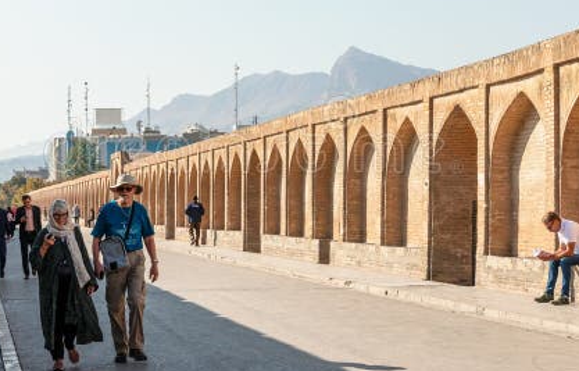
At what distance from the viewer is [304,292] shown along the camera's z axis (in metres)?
19.9

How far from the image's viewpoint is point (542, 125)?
18.8 metres

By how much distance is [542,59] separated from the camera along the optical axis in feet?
58.9

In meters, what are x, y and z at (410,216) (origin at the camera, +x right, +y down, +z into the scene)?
(2.58, 0.65, 24.58)

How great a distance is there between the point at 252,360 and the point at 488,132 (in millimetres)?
10226

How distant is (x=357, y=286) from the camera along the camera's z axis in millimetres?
20808

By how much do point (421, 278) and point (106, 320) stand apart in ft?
28.6

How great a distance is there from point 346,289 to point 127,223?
10.0 meters

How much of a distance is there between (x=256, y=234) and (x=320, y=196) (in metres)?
8.38

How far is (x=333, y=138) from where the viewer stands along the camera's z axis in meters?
29.1

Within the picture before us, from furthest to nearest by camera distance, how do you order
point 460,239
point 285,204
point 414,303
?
point 285,204, point 460,239, point 414,303

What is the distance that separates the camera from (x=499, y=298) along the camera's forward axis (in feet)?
56.4

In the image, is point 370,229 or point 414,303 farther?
point 370,229

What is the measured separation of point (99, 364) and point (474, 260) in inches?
494

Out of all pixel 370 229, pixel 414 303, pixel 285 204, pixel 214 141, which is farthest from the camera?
pixel 214 141

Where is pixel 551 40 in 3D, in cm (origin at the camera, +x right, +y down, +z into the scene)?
(405, -223, 1768)

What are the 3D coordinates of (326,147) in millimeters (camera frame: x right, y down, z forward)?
(996, -1000, 30422)

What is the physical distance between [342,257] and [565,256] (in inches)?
458

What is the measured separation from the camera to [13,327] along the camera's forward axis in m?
14.5

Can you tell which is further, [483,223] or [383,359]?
[483,223]

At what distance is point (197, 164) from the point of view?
1881 inches

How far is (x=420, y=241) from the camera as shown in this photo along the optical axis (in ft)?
77.4

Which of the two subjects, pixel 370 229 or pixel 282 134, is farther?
pixel 282 134
